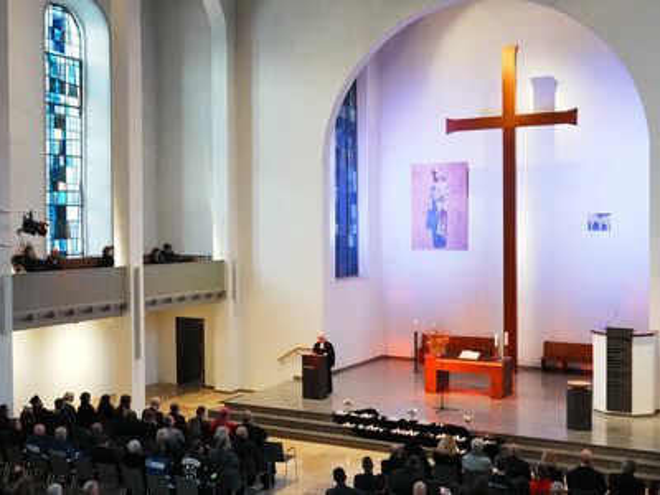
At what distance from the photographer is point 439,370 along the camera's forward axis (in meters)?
18.8

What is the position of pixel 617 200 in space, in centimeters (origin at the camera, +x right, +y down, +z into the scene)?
(607, -100, 2157)

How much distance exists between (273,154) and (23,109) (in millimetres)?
5409

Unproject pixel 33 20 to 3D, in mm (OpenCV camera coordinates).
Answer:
(-5749, -4416, 18731)

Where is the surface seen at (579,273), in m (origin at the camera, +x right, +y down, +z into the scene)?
(5.39, 0.56, 22.01)

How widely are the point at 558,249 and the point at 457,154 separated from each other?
10.2ft

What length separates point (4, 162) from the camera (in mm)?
15771

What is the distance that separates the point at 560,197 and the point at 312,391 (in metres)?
7.46

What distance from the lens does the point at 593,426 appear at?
651 inches

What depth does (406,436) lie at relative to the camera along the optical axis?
1584 cm

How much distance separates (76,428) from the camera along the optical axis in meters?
13.4

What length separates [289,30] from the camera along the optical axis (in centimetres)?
2103

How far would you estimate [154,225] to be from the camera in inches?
886

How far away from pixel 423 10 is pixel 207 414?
897 centimetres

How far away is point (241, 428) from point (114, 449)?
1822mm

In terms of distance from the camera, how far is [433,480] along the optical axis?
1129 cm

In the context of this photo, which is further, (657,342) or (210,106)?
(210,106)

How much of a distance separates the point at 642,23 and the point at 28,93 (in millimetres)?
11360

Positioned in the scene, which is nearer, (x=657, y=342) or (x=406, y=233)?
(x=657, y=342)

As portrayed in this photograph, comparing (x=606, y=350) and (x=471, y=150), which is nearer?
(x=606, y=350)

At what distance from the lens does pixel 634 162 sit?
2131 cm
